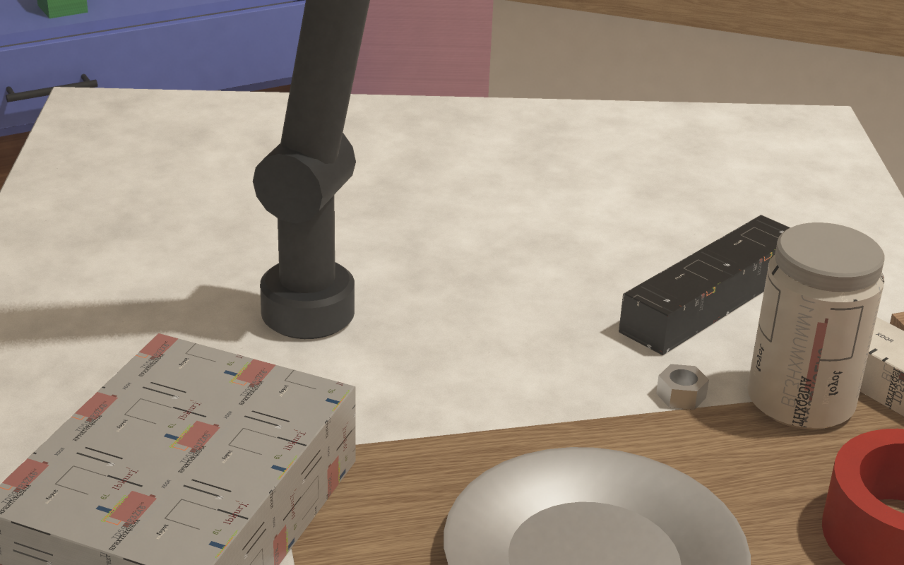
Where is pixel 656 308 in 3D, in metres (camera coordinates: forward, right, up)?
(1.120, 0.156, -0.020)

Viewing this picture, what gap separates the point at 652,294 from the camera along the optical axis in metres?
1.137

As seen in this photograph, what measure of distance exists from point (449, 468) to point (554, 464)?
0.072 meters

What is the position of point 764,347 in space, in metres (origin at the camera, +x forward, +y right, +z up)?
(1.046, 0.223, -0.046)

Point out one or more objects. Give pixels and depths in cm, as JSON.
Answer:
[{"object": "nut", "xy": [682, 386], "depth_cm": 106.9}]

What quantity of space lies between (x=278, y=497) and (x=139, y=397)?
129 mm

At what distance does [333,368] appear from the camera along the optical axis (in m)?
1.104

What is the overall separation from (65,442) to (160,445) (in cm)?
5.9

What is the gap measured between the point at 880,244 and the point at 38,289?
2.362 ft

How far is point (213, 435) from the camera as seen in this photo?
925 mm

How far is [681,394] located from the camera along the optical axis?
106.8 centimetres

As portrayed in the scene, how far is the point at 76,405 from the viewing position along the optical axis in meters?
1.054

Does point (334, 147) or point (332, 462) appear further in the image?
point (334, 147)

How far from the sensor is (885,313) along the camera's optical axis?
1195 millimetres

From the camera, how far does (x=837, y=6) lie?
3.829 m

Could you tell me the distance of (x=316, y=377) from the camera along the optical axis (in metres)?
0.981

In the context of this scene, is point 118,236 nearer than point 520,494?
No

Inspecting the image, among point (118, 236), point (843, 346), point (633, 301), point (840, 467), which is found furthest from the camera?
point (118, 236)
